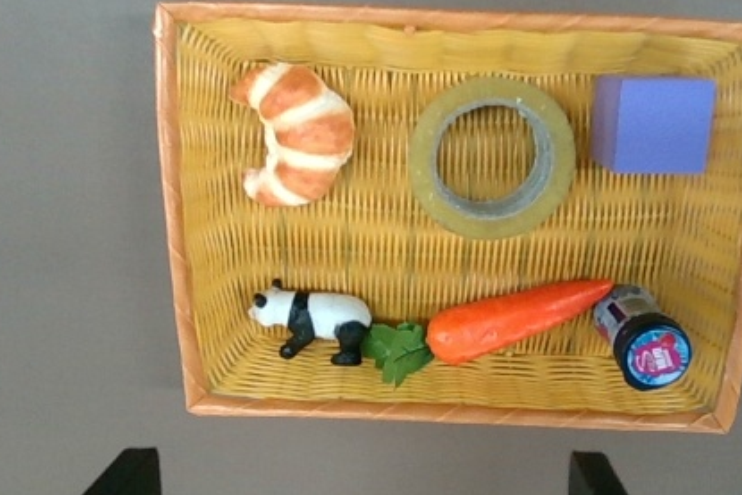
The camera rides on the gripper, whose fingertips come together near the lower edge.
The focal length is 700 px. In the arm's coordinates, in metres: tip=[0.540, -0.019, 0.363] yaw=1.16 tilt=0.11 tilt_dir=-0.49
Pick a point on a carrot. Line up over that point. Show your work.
Carrot: at (463, 331)
Going straight down, the gripper lands at: (398, 216)
Offset right in the image ≈ 0.047 m
Offset up in the image ≈ -0.080 m
Image right, in the arm's axes = (cos(yaw), sin(yaw)) = (cos(1.16), sin(1.16)) = (0.399, 0.917)
Image up, in the arm's axes = (-sin(yaw), cos(yaw)) = (-0.917, 0.399)
Move = offset right × image right + offset up × image up = 0.047 × (0.399, 0.917) + (-0.080) × (-0.917, 0.399) = (0.092, 0.011) m
New position = tip + move = (0.540, -0.019) + (0.092, 0.011) = (0.632, -0.008) m
Length of the move = √(0.092² + 0.011²) = 0.093 m
Lined up already (within 0.02 m)? 0.093 ≥ 0.02, so no
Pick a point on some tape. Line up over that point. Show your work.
Tape: at (512, 215)
Going straight down, the gripper lands at: (398, 216)
Offset right in the image ≈ 0.078 m
Offset up in the image ≈ 0.009 m
Image right, in the arm's axes = (cos(yaw), sin(yaw)) = (cos(1.16), sin(1.16)) = (0.399, 0.917)
Image up, in the arm's axes = (-sin(yaw), cos(yaw)) = (-0.917, 0.399)
Move = offset right × image right + offset up × image up = 0.078 × (0.399, 0.917) + 0.009 × (-0.917, 0.399) = (0.023, 0.075) m
New position = tip + move = (0.540, -0.019) + (0.023, 0.075) = (0.563, 0.056) m
Length of the move = √(0.023² + 0.075²) = 0.078 m
Lined up already (within 0.02 m)? 0.078 ≥ 0.02, so no
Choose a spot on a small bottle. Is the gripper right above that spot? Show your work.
Small bottle: at (649, 343)
Going straight down, the gripper lands at: (398, 216)
Offset right in the image ≈ 0.166 m
Offset up in the image ≈ -0.073 m
Image right, in the arm's axes = (cos(yaw), sin(yaw)) = (cos(1.16), sin(1.16)) = (0.399, 0.917)
Image up, in the arm's axes = (-sin(yaw), cos(yaw)) = (-0.917, 0.399)
Move = offset right × image right + offset up × image up = 0.166 × (0.399, 0.917) + (-0.073) × (-0.917, 0.399) = (0.133, 0.123) m
New position = tip + move = (0.540, -0.019) + (0.133, 0.123) = (0.673, 0.104) m
Length of the move = √(0.133² + 0.123²) = 0.181 m
Lined up (within 0.02 m)? 0.181 ≥ 0.02, so no
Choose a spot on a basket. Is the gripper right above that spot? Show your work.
Basket: at (682, 236)
Going straight down, the gripper lands at: (398, 216)
Offset right in the image ≈ 0.212 m
Offset up in the image ≈ -0.018 m
Image right, in the arm's axes = (cos(yaw), sin(yaw)) = (cos(1.16), sin(1.16)) = (0.399, 0.917)
Image up, in the arm's axes = (-sin(yaw), cos(yaw)) = (-0.917, 0.399)
Move = offset right × image right + offset up × image up = 0.212 × (0.399, 0.917) + (-0.018) × (-0.917, 0.399) = (0.101, 0.187) m
New position = tip + move = (0.540, -0.019) + (0.101, 0.187) = (0.641, 0.168) m
Length of the move = √(0.101² + 0.187²) = 0.213 m
Lined up (within 0.02 m)? 0.213 ≥ 0.02, so no
